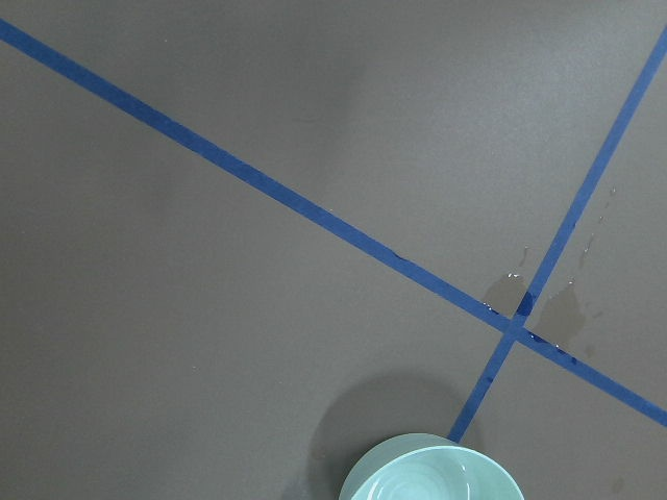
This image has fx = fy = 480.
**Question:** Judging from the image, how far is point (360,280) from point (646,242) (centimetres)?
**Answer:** 20.7

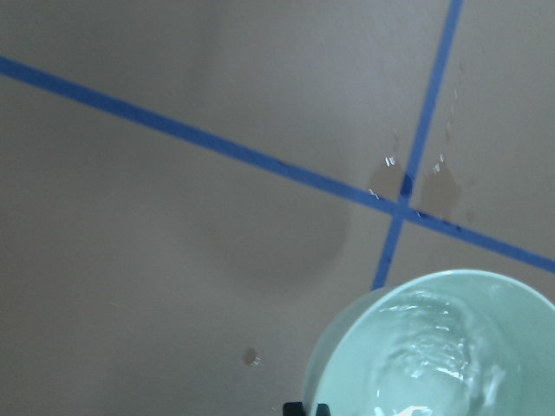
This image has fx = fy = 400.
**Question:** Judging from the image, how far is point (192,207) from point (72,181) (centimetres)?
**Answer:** 7.9

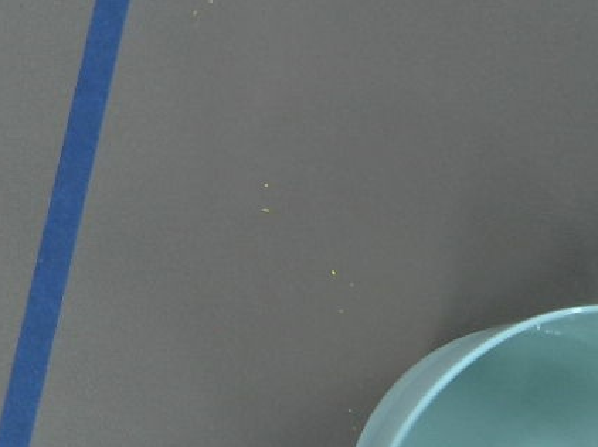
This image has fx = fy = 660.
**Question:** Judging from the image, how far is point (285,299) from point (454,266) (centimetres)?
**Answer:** 5.5

